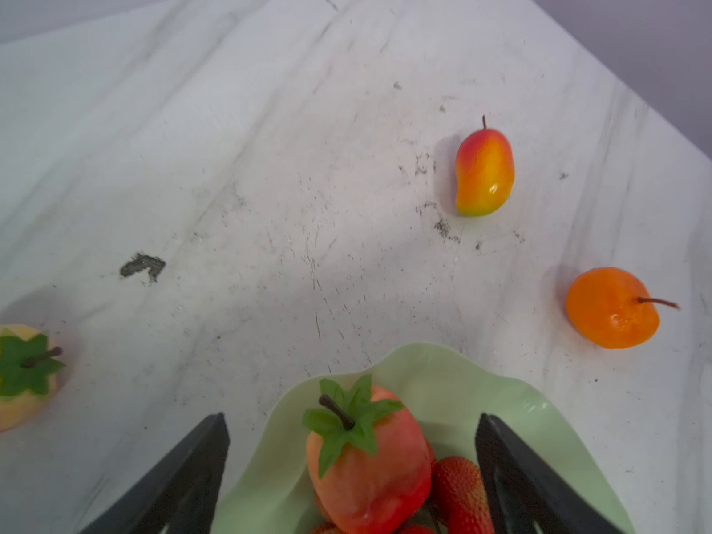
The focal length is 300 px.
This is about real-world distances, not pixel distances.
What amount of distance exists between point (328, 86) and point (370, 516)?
0.34m

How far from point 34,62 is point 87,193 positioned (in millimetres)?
157

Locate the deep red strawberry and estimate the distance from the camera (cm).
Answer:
(463, 487), 16.5 cm

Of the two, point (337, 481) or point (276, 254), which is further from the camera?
point (276, 254)

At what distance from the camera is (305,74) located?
322 millimetres

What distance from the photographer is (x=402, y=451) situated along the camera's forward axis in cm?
12.9

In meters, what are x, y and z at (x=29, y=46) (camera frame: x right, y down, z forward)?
(-0.319, -0.202, 0.290)

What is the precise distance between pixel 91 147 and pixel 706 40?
2.263ft

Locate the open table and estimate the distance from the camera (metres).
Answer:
(258,185), 0.269 metres

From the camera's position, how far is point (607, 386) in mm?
246

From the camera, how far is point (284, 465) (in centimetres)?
15.9

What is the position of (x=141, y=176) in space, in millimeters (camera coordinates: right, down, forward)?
(-185, -73, 258)

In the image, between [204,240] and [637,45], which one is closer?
[204,240]

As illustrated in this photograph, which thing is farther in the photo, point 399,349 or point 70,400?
point 70,400

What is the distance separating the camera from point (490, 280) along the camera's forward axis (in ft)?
0.87

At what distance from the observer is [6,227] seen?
0.756ft

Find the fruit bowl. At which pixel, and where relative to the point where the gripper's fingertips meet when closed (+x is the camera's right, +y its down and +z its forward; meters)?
[443,366], offset (0.053, 0.005, 0.084)

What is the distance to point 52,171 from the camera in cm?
25.0

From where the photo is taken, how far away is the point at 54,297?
0.22 m

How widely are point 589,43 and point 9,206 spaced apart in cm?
69.7
